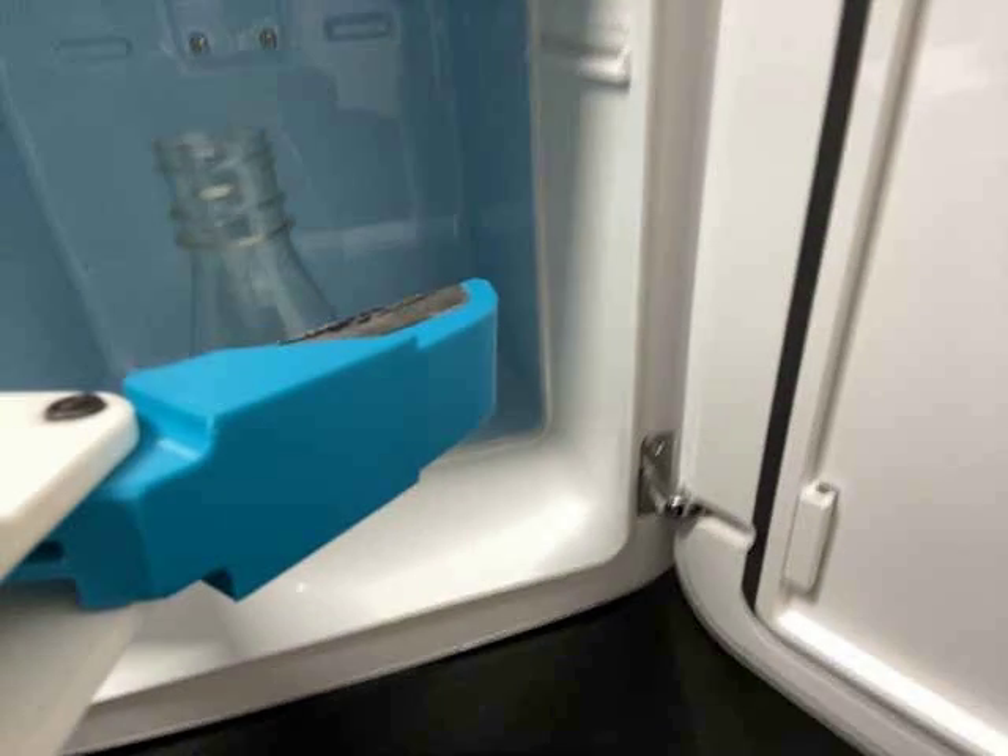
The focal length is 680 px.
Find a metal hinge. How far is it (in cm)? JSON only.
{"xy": [663, 495], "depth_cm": 22.4}
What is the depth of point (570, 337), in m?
0.26
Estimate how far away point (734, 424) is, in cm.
19.5
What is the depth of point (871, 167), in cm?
14.5
